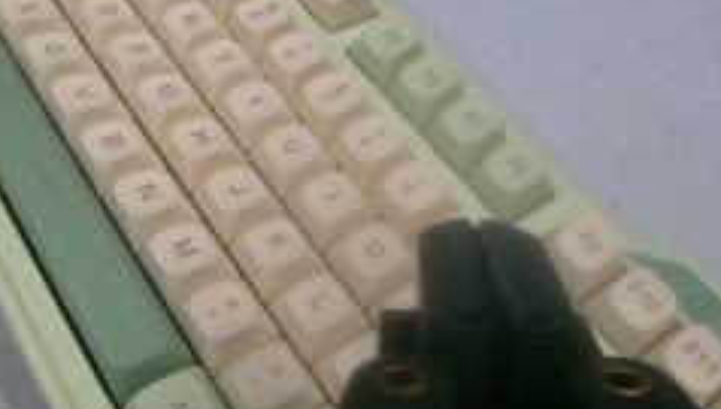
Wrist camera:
* **depth to pixel (125, 259):** 156 mm.
* **depth to pixel (146, 331):** 144 mm.
* **depth to pixel (422, 207):** 167 mm.
* **depth to pixel (504, 128):** 184 mm.
